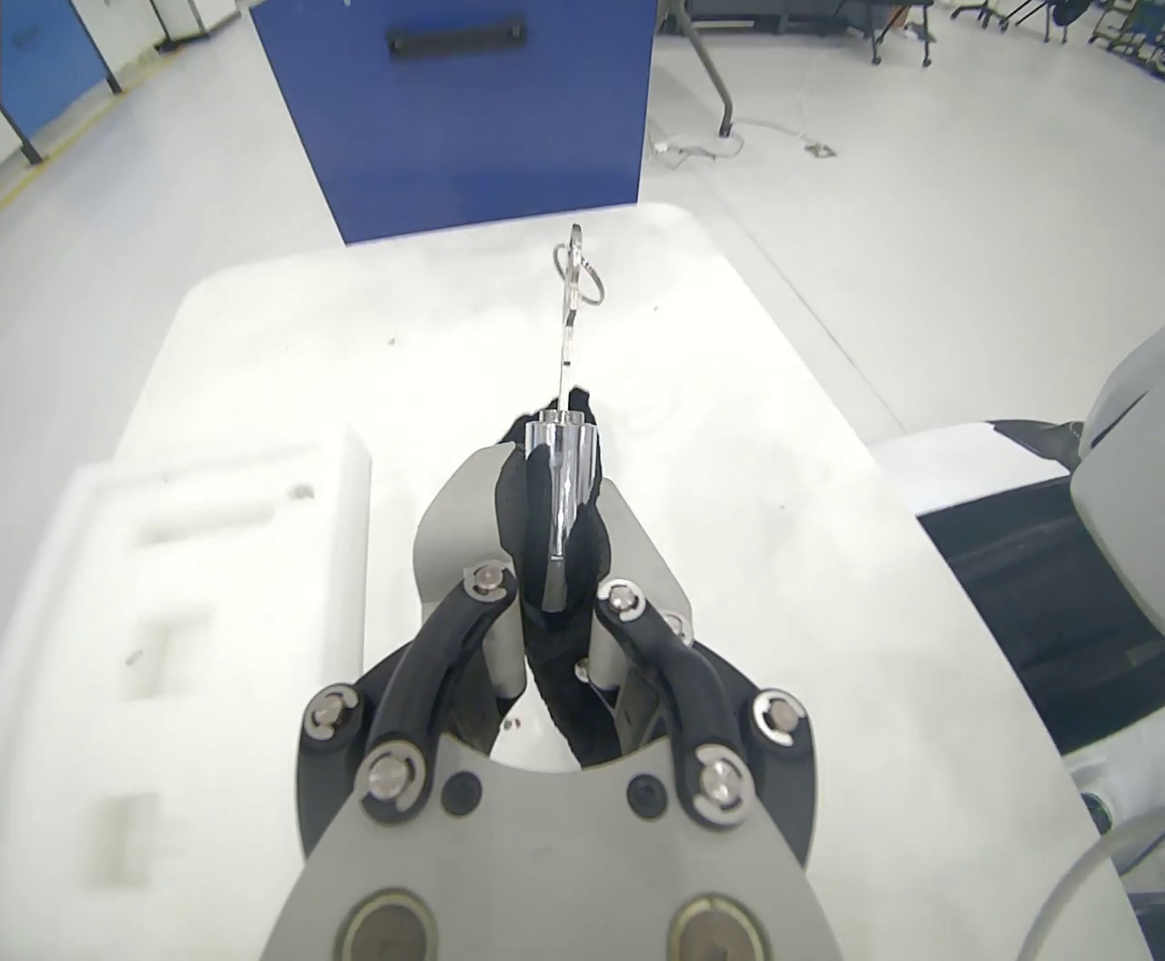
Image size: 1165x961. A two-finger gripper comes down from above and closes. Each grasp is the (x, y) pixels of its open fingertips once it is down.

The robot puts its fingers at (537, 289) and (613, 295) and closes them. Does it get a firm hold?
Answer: Yes

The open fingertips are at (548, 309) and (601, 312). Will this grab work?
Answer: Yes

